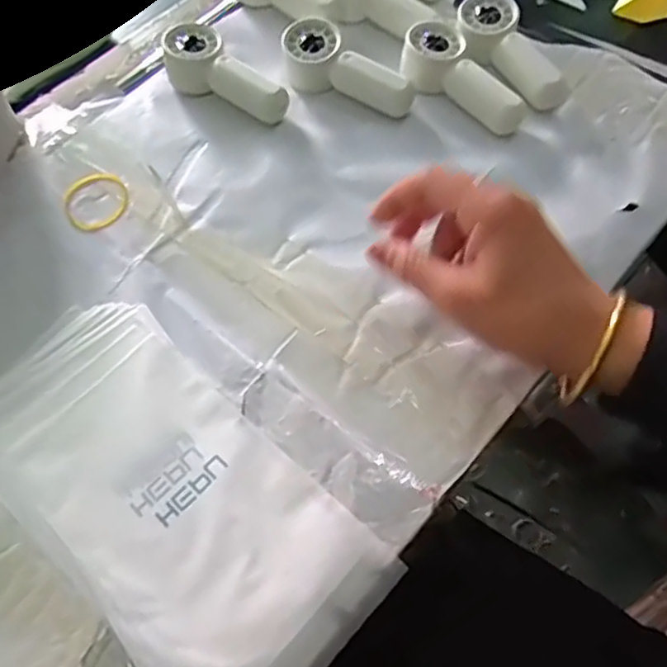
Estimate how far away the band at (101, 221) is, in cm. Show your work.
Endpoints: (63, 202), (129, 202)
True size ≈ 4.8 cm
Apparent size = 129 - 63 = 66 px
Focal length ≈ 640 px
Distance = focal length · true size / apparent size = 640 · 4.8 / 66 = 46.5 cm
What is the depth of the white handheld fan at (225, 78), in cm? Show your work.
Endpoints: (161, 48), (288, 94)
True size ≈ 10.5 cm
Apparent size = √((288 - 161)² + (94 - 48)²) = 135 px
Distance = focal length · true size / apparent size = 640 · 10.5 / 135 = 49.8 cm
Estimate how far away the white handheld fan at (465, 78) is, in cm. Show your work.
Endpoints: (410, 28), (509, 134)
True size ≈ 11.1 cm
Apparent size = √((509 - 410)² + (134 - 28)²) = 145 px
Distance = focal length · true size / apparent size = 640 · 11.1 / 145 = 49.0 cm
